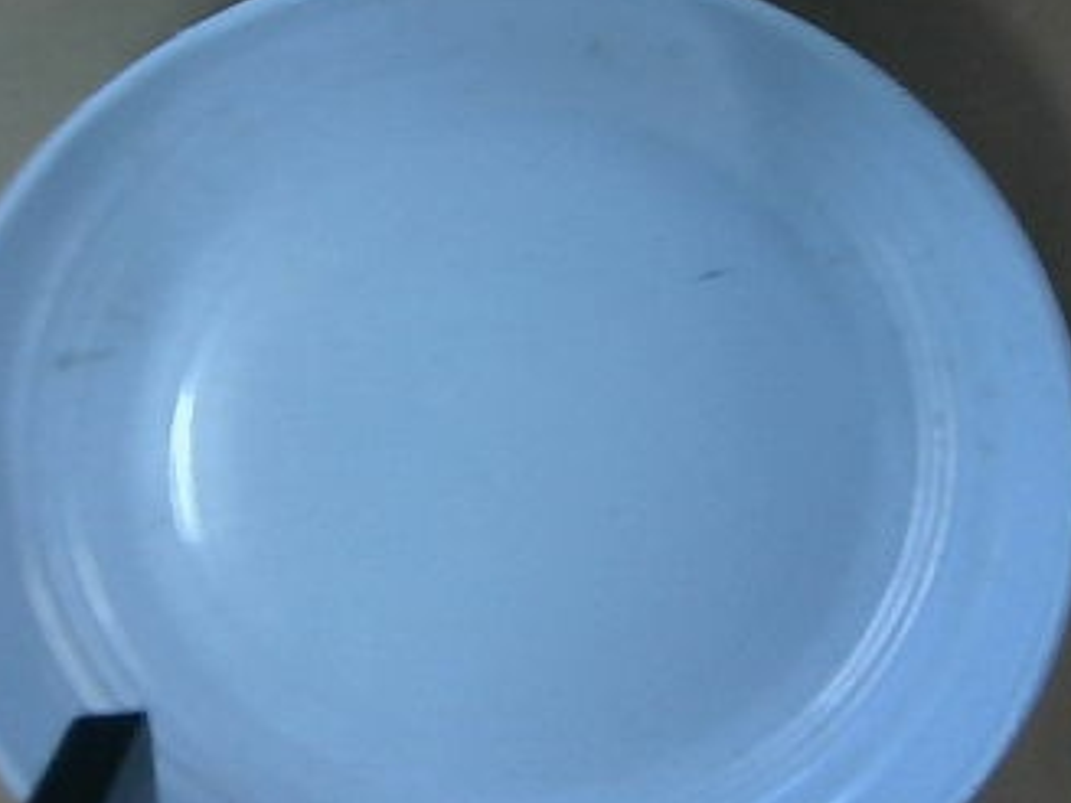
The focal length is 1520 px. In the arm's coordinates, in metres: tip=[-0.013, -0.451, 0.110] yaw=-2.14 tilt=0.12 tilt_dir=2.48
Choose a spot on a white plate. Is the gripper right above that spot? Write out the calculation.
White plate: pixel (501, 393)
Where the gripper would land: (574, 375)
Offset right in the image: about -0.013 m
Offset up in the image: about -0.004 m
Image right, in the arm's axes = (cos(yaw), sin(yaw)) = (cos(-2.14), sin(-2.14)) = (-0.539, -0.842)
Image up, in the arm's axes = (-sin(yaw), cos(yaw)) = (0.842, -0.539)
Move = offset right * image right + offset up * image up = -0.013 * (-0.539, -0.842) + (-0.004) * (0.842, -0.539) = (0.004, 0.013) m
Goal = tip + move = (-0.013, -0.451) + (0.004, 0.013) = (-0.009, -0.438) m
Distance to move = sqrt(0.004^2 + 0.013^2) = 0.014 m
Lined up (within 0.02 m)? 0.014 < 0.02, so yes
